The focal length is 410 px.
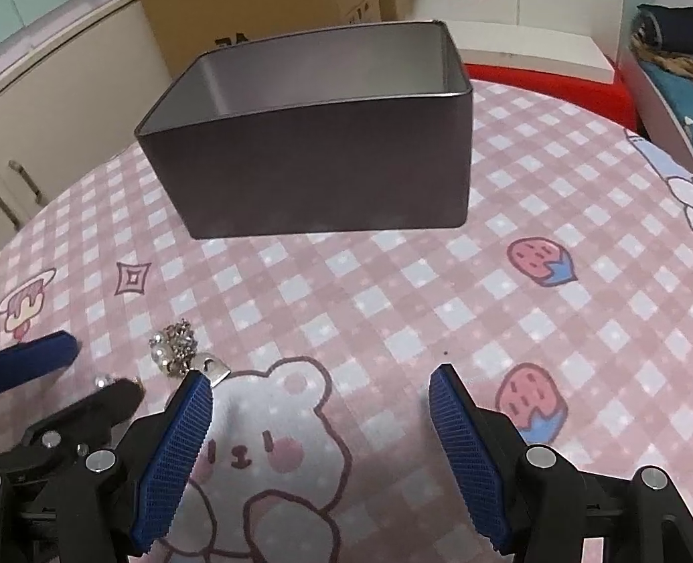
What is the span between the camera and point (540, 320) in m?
0.15

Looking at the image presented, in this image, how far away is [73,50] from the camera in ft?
1.96

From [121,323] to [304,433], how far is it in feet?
0.36

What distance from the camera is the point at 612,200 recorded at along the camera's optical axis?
0.18m

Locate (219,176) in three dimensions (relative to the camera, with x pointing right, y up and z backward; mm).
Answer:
(-56, 47, -174)

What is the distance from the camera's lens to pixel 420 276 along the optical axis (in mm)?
175

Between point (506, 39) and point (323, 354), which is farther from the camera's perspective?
point (506, 39)

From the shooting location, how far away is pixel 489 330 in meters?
0.15

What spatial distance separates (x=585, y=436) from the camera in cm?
12.2

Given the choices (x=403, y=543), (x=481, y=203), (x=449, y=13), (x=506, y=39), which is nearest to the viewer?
(x=403, y=543)

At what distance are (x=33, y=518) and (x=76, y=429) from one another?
0.230 ft

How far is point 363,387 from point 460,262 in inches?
2.75

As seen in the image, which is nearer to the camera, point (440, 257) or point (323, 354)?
point (323, 354)

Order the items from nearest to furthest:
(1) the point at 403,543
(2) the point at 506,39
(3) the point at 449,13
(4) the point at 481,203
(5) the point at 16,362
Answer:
(1) the point at 403,543 → (5) the point at 16,362 → (4) the point at 481,203 → (2) the point at 506,39 → (3) the point at 449,13

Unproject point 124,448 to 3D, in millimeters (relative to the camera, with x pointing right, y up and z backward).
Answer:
(-49, -38, -78)

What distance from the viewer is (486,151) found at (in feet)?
0.72

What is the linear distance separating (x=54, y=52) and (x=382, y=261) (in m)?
0.81

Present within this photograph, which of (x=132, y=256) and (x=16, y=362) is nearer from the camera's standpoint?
(x=16, y=362)

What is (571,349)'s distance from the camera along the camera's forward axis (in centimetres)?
14.3

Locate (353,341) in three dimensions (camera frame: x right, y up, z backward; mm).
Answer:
(3, -23, -160)

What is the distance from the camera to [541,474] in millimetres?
70

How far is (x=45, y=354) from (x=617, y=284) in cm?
26.1

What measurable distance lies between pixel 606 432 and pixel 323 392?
0.352ft
